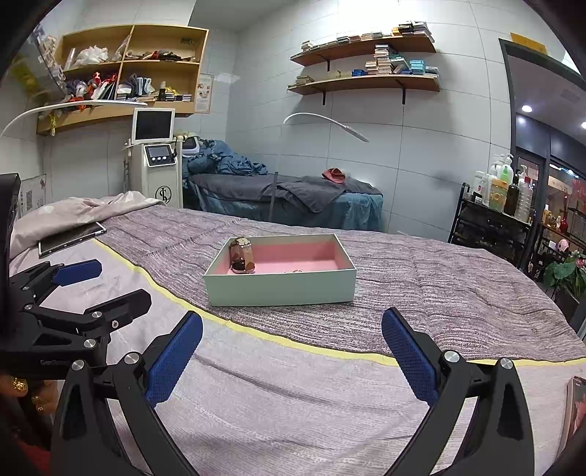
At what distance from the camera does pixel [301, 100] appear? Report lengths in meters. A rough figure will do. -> 1.71m, roughly.
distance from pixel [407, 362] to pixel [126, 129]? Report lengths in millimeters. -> Best guess: 2201mm.
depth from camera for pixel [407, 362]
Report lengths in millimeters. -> Roughly 78mm from the viewpoint.
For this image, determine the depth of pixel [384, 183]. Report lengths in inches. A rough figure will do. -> The camera is 55in from pixel [384, 183].
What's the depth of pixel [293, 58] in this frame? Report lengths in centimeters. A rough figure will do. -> The depth is 141cm.
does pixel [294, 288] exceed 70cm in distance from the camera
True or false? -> False.
